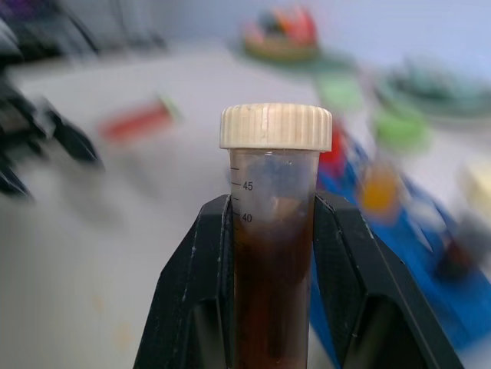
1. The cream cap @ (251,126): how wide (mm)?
12
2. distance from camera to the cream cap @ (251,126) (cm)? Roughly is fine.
8
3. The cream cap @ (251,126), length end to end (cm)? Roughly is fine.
3
